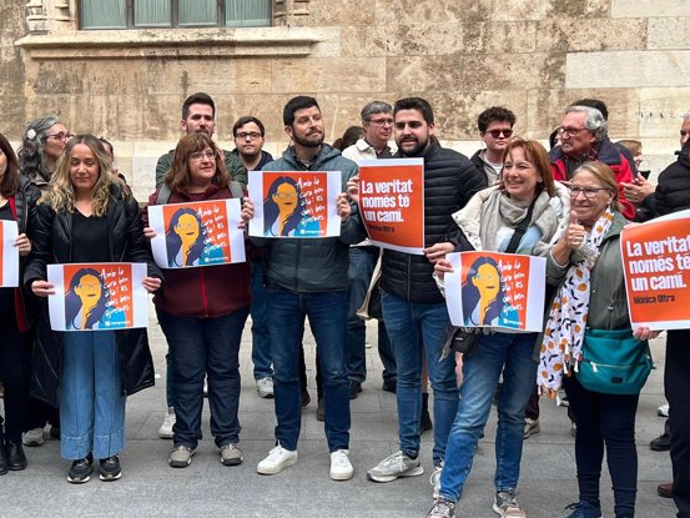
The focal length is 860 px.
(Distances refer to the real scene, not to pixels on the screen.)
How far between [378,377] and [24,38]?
19.0 ft

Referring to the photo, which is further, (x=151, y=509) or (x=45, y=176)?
(x=45, y=176)

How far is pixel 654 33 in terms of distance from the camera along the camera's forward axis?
30.1 ft

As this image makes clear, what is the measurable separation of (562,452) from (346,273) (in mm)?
1804

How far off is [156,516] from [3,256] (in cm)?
166

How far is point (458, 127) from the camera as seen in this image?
944 cm

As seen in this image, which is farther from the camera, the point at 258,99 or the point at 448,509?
the point at 258,99

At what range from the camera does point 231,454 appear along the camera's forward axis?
5155 mm

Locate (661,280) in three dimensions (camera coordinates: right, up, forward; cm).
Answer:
(139, -9, 383)

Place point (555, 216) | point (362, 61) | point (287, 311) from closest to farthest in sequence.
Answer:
point (555, 216) → point (287, 311) → point (362, 61)

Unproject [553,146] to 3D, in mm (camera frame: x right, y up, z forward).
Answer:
(1519, 819, 6370)

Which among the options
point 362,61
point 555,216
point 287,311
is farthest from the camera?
point 362,61

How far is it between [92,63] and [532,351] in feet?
23.6

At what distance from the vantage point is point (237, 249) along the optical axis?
4.98 metres

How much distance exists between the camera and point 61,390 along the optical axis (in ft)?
16.1

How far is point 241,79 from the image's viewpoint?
9656 mm

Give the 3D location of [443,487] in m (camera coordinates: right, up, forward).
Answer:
(0.49, -1.13, 4.30)

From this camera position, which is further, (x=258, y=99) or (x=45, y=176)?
(x=258, y=99)

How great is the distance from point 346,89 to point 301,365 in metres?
4.32

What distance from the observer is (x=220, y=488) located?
4.77 m

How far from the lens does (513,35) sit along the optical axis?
30.4ft

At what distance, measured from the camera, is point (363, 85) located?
952cm

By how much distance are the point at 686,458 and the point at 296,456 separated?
226cm
